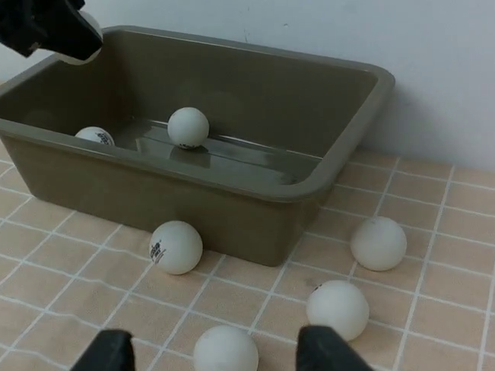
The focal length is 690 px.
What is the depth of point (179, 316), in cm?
48.9
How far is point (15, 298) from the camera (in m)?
0.511
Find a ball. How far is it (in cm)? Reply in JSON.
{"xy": [226, 351], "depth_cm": 41.3}
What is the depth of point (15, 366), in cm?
45.5
